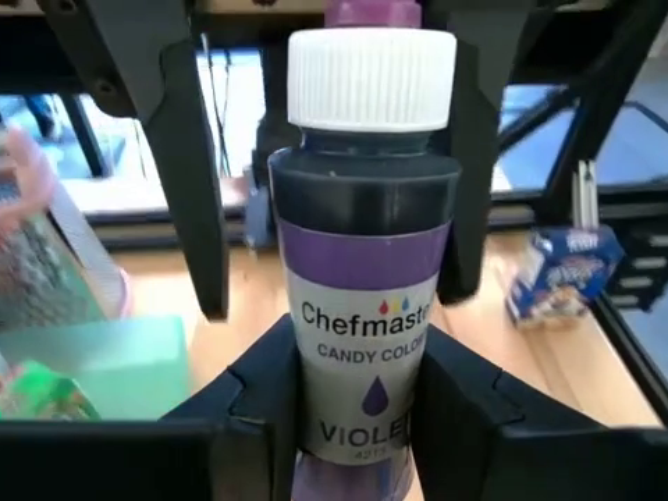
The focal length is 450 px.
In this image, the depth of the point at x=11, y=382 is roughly 12.7 inches.
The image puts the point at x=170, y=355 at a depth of 19.0 inches.
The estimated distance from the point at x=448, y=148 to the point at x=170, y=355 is 18.1 inches.
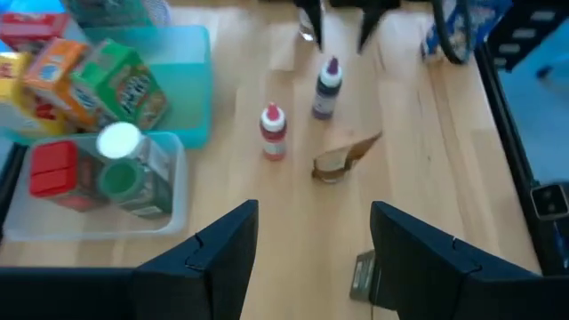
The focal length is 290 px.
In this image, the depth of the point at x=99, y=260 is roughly 14.5 inches.
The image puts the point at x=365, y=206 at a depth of 15.9 inches.
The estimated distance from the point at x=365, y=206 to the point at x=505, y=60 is 23.5 inches.
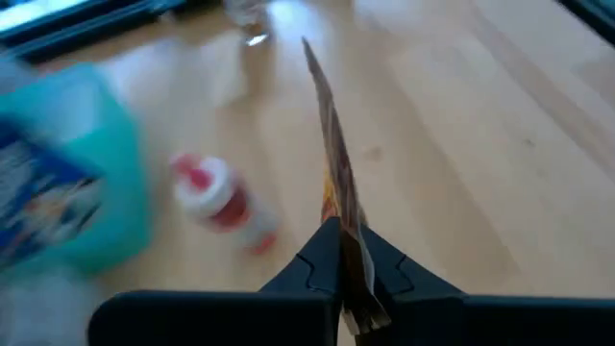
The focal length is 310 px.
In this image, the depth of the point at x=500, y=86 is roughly 11.1 inches.
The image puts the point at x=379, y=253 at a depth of 3.0 inches.
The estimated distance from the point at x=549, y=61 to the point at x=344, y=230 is 12.3 inches.
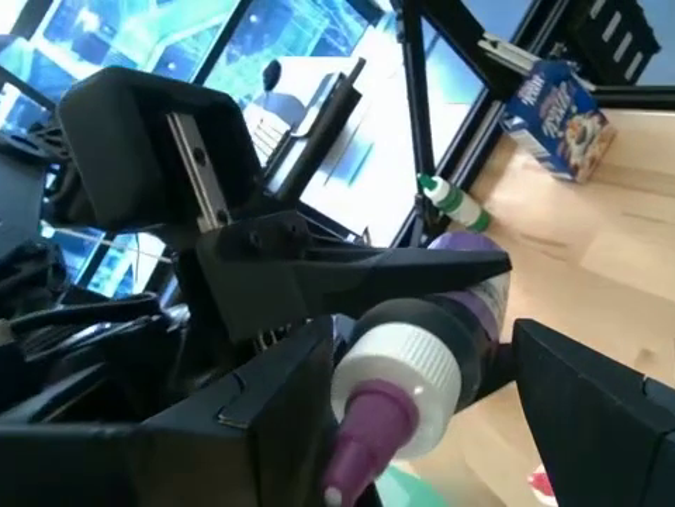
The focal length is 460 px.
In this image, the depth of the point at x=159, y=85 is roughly 5.3 inches.
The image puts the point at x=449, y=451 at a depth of 18.8 inches.
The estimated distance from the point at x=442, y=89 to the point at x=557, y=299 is 16.9 inches.
